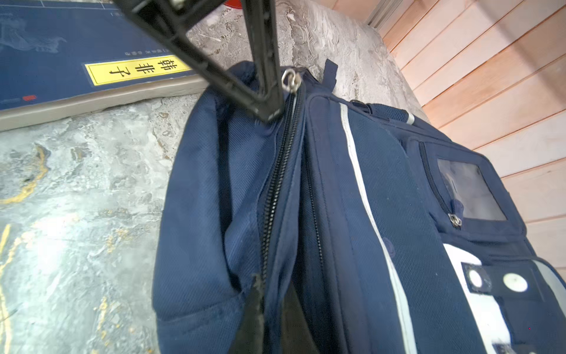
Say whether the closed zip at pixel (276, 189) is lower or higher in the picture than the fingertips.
higher

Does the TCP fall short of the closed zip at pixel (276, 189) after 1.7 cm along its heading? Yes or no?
yes

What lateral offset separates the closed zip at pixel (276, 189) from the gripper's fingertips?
0.5 cm to the right

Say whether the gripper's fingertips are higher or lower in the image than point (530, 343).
higher

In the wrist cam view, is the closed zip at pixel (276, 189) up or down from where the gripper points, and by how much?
3.4 cm up

